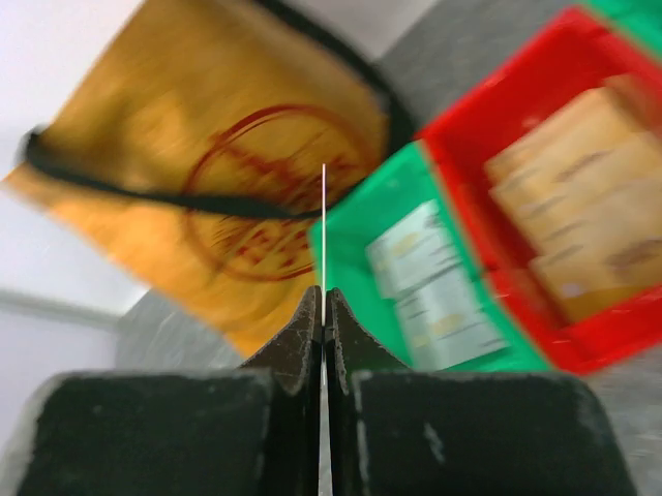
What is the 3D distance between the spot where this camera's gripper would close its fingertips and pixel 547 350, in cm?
13.9

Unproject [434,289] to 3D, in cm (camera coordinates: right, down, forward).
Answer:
(8.5, 3.3, 32.8)

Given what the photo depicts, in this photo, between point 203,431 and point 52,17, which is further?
point 52,17

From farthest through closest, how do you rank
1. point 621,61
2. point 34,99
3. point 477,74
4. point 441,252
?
point 34,99 > point 477,74 > point 441,252 > point 621,61

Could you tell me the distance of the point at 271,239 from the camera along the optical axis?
344 mm

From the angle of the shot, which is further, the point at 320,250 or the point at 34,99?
the point at 34,99

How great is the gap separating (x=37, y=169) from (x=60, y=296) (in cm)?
79.5

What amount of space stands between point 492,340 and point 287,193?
7.32 inches

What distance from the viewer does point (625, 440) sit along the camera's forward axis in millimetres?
216

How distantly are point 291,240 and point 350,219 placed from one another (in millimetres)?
55

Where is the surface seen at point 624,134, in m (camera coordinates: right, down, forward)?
(0.180, -0.070, 0.245)

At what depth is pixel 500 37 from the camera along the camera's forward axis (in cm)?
37.5

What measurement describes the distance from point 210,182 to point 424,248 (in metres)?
0.173

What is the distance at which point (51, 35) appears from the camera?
477mm

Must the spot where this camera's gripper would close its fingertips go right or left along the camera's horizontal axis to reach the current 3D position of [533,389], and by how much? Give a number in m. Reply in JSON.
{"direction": "right", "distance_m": 0.019}

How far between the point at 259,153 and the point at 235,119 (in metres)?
0.029

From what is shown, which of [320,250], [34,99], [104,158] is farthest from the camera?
[34,99]

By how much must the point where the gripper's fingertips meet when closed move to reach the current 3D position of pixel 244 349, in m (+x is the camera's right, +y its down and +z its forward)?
(-0.092, 0.094, 0.300)

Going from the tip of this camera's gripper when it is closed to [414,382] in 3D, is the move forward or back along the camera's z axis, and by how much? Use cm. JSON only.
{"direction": "back", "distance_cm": 11.6}

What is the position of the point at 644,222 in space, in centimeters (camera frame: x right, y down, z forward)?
(18.1, -1.5, 23.0)

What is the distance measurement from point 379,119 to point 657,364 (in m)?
0.251

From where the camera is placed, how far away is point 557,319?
0.232 m

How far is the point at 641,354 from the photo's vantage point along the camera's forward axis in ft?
0.730

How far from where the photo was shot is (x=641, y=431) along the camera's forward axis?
0.695 ft

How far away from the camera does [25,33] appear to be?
473 mm

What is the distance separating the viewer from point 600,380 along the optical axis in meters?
0.232

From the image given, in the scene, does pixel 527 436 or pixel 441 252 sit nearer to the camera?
pixel 527 436
